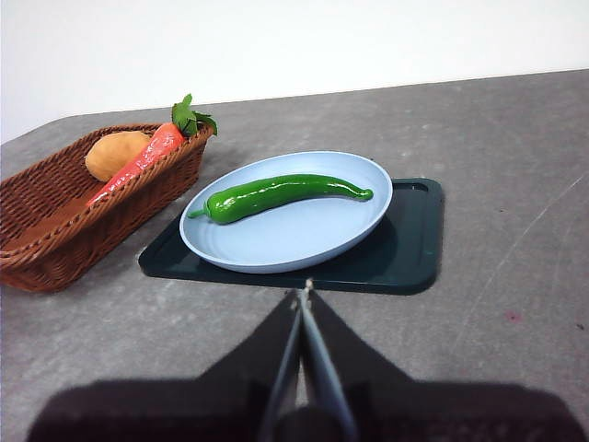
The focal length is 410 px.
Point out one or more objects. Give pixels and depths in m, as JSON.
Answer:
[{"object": "plate", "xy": [304, 240], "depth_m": 0.371}]

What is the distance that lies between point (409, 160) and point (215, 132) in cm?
24.2

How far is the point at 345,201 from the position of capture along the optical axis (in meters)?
0.41

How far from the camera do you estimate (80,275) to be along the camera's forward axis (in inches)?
15.42

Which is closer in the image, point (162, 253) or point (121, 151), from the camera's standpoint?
point (162, 253)

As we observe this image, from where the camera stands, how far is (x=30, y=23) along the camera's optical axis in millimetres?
863

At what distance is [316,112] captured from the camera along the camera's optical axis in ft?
2.24

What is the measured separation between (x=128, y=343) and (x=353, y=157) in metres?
0.27

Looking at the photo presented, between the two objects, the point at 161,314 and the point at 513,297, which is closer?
the point at 513,297

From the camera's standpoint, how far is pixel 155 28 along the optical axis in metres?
0.80

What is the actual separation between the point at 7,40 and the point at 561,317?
1.12 m

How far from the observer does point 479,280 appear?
0.30 meters

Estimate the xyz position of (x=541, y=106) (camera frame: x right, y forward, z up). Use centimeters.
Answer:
(30.7, 53.5, 14.5)

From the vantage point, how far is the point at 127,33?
81.8cm

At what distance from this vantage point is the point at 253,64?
780mm

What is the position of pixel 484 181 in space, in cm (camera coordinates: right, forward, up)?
(17.9, 41.0, 3.7)

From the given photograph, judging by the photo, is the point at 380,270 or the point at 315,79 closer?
the point at 380,270
